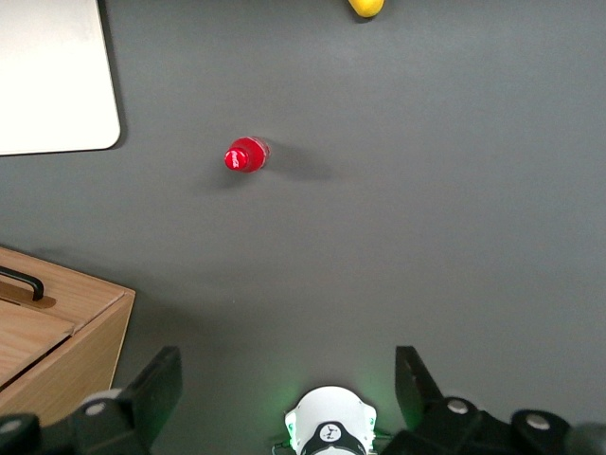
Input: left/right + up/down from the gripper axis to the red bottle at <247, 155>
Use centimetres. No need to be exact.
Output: 7 centimetres left / 10 centimetres up
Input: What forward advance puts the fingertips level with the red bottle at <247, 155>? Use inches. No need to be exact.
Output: 13 inches
